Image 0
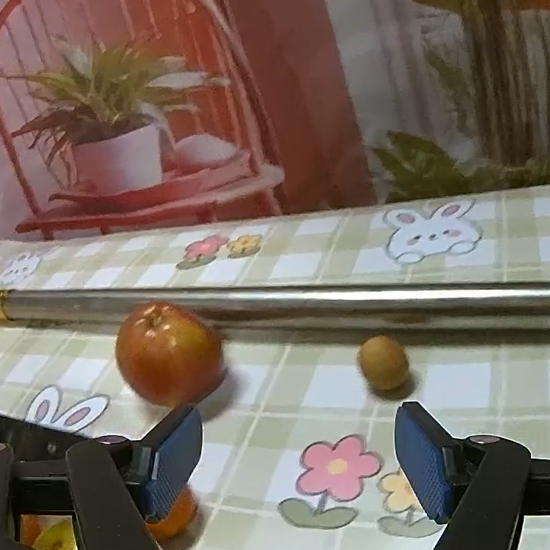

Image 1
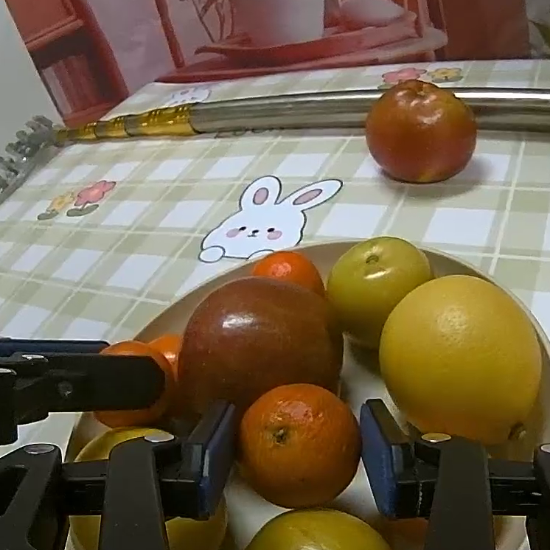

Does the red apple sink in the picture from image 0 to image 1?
no
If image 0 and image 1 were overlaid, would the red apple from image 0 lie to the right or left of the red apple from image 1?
left
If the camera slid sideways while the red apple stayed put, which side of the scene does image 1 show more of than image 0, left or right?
left
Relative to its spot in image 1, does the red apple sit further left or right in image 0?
left
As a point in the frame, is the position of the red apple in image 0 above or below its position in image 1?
below
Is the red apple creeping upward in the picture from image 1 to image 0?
no
